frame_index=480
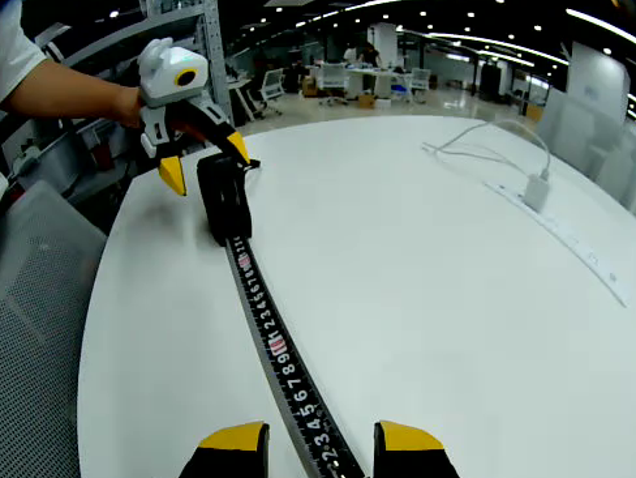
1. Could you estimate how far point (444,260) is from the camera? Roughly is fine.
237 millimetres
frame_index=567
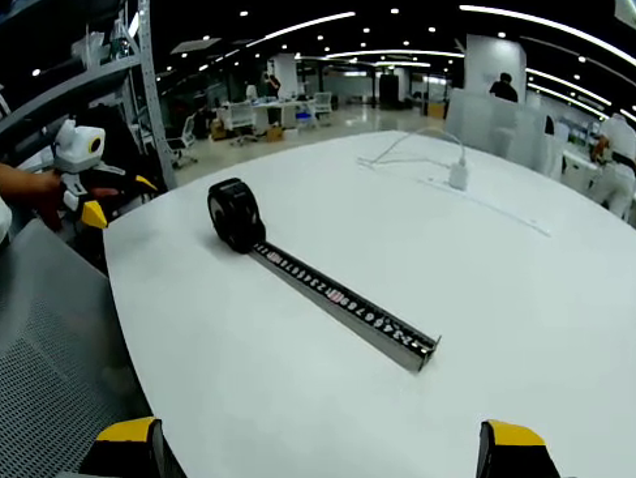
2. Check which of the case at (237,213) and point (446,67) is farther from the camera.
point (446,67)
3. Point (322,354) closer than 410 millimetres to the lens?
yes
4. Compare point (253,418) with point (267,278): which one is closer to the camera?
point (253,418)
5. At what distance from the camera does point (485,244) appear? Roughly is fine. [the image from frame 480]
252 millimetres
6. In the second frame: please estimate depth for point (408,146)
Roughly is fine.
700 millimetres
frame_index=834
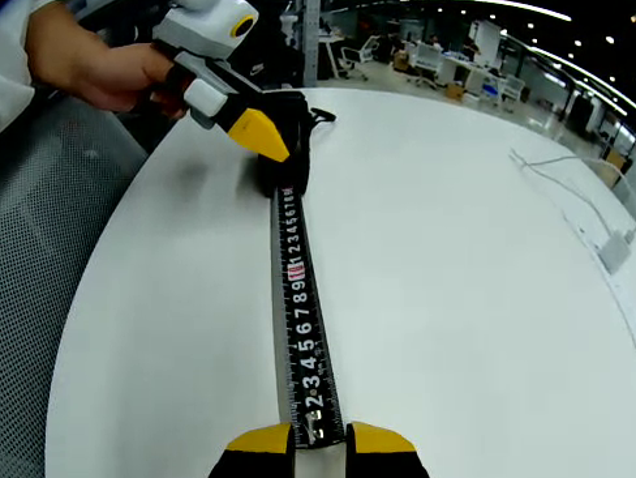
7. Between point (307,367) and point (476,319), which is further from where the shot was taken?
point (476,319)
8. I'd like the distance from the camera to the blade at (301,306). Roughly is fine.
157 millimetres
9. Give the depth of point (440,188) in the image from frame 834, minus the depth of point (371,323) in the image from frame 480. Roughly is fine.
67 millimetres
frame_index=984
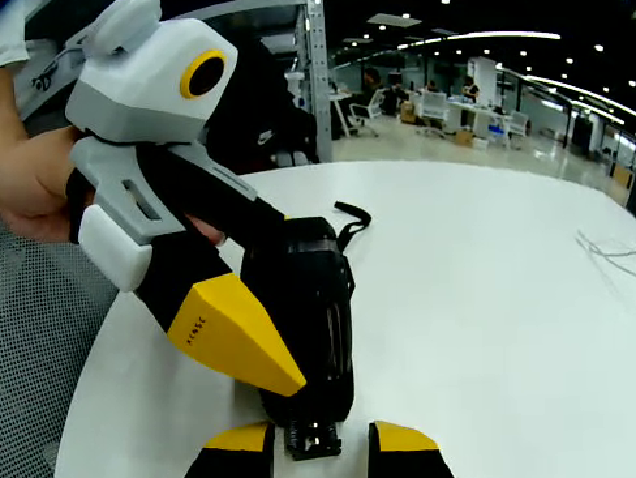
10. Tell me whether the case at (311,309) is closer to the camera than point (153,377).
yes
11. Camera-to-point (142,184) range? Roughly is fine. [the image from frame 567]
364 millimetres
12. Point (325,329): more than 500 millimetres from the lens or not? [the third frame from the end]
no
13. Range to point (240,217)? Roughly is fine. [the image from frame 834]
229 millimetres
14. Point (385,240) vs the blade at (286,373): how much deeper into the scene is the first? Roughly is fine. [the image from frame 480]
101 millimetres
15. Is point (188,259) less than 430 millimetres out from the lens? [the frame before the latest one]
yes
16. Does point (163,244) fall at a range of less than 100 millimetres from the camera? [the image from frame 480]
no
